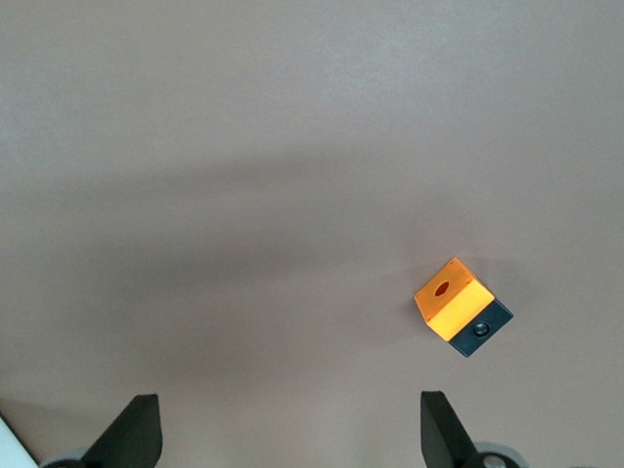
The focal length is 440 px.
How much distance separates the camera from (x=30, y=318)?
0.570 meters

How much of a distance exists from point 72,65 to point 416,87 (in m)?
0.372

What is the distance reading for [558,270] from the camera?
53.2 centimetres

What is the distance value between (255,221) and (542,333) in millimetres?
388

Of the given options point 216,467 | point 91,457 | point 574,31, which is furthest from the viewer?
point 216,467

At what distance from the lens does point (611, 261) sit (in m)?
0.526

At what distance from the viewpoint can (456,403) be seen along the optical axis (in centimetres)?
58.9

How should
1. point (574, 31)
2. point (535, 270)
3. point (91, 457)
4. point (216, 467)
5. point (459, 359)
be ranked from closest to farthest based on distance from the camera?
point (91, 457) → point (574, 31) → point (535, 270) → point (459, 359) → point (216, 467)

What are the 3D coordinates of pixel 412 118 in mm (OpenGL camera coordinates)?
(111, 127, -487)

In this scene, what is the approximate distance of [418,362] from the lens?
0.572 metres

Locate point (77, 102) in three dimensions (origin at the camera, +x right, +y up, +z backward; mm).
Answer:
(-260, 146, -493)

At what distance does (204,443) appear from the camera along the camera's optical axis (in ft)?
2.032

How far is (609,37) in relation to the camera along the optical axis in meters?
0.457

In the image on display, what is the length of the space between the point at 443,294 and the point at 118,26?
454 mm

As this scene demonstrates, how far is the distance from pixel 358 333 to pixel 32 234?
41.8cm

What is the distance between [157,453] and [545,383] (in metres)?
0.574

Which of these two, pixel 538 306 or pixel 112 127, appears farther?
pixel 538 306

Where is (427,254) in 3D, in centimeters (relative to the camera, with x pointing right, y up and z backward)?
(13.9, -2.5, -53.1)

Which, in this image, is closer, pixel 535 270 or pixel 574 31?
pixel 574 31

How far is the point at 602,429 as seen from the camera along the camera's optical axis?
595 millimetres

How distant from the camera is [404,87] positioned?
47.8 cm

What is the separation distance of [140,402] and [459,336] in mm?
404

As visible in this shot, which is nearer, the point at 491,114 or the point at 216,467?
the point at 491,114
